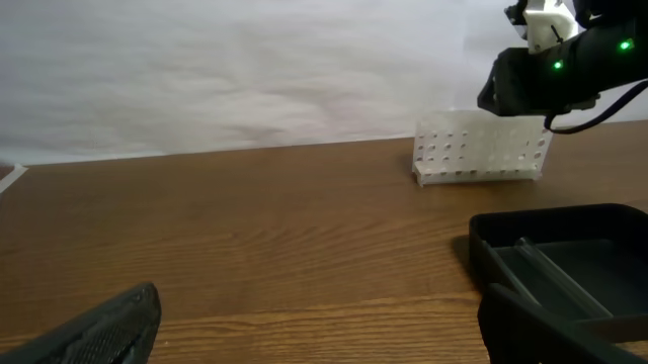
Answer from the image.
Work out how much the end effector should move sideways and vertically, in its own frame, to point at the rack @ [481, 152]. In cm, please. 21.9 right / 8.9 down
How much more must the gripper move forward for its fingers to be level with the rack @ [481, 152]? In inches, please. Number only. 14.3
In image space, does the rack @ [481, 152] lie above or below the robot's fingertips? above
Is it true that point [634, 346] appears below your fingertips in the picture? yes
